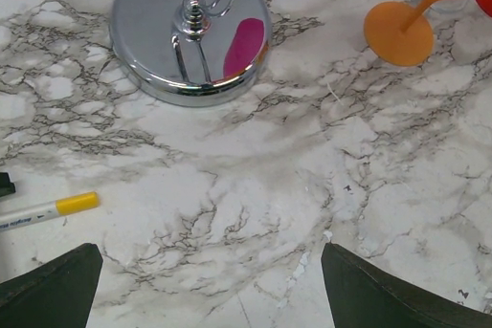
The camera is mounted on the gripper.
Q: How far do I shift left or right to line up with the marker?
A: 11.6 cm to the left
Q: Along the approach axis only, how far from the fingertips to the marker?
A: 10.6 cm
